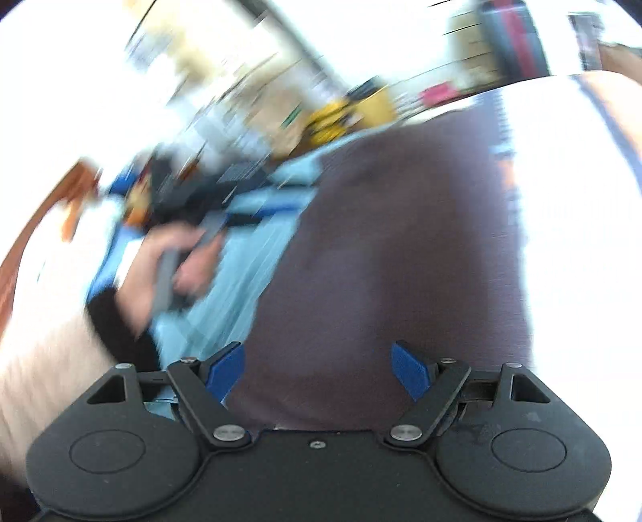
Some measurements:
<question>Tell me if the spot at (139,175) is nearer to the camera than 3 m.</question>
<answer>yes</answer>
<question>What's the distance to the spot at (412,111) from the camera position?</question>
<answer>1.42 m</answer>
<question>How much more distant from the viewpoint is the spot at (272,144) than the spot at (486,477)?</question>
<answer>1.65 m</answer>
<question>In terms of distance from the camera, does the spot at (293,483) exceed the spot at (169,143)?</question>
<answer>no</answer>
<question>Distance of the spot at (252,136) from the lens?</question>
<answer>1.74 m</answer>
